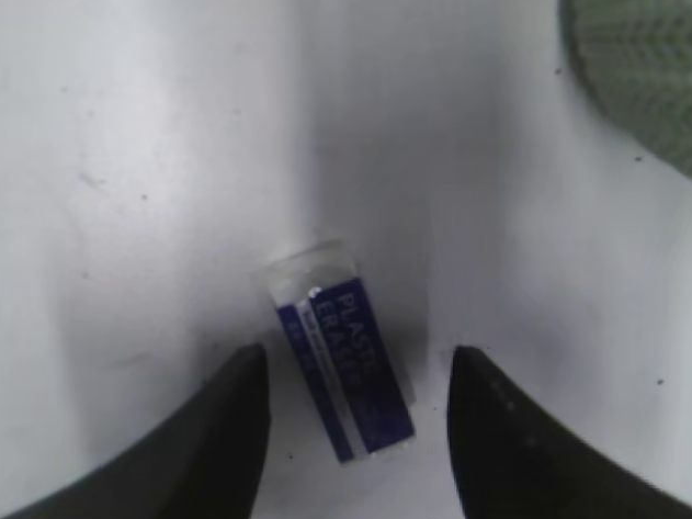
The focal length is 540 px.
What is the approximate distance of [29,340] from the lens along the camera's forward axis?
12.4 cm

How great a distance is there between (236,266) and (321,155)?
0.032 meters

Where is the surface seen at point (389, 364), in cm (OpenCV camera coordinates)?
(1.1, 2.6, 13.4)

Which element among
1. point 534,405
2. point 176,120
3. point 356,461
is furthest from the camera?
point 356,461

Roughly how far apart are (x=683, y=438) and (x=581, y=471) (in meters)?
0.107

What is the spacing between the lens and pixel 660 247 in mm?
136

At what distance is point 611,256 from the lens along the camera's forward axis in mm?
135

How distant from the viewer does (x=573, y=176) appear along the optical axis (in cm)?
12.8

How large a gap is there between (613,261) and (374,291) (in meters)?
0.061

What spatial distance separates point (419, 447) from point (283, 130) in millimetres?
90

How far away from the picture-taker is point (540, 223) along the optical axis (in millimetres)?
130

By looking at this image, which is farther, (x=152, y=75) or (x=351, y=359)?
(x=351, y=359)

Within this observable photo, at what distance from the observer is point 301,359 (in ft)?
0.420

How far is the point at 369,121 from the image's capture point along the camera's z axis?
0.386 feet

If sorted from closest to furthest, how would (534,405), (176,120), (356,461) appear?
(534,405)
(176,120)
(356,461)

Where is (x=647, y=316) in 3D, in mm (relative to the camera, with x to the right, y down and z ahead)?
(78, 15, 142)

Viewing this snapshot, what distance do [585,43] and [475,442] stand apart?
3.31 inches

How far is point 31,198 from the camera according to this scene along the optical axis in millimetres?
114

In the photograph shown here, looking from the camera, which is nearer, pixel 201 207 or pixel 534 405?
pixel 534 405

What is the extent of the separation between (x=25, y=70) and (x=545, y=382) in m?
0.141

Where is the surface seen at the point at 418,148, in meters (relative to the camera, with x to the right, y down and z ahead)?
(0.016, -0.025, 0.121)

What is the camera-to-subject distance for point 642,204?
0.132 meters

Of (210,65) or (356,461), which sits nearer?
(210,65)
